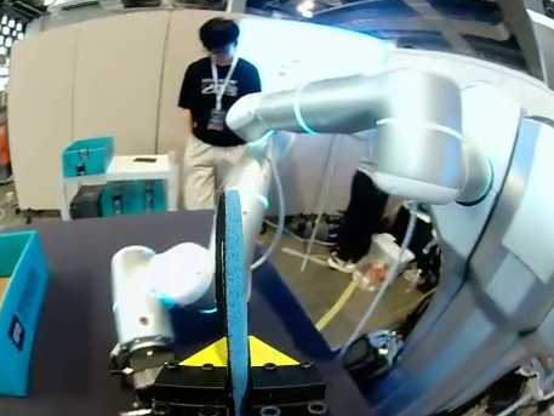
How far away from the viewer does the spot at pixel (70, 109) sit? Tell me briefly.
Its depth is about 147 cm.
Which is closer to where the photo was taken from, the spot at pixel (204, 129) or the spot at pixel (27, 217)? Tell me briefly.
The spot at pixel (204, 129), by the look of it.
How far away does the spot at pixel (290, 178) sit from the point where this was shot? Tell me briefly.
That's 240 cm.
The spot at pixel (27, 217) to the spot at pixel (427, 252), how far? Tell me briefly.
I'd say 393 cm.
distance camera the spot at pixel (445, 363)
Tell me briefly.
Somewhere near 47 cm.
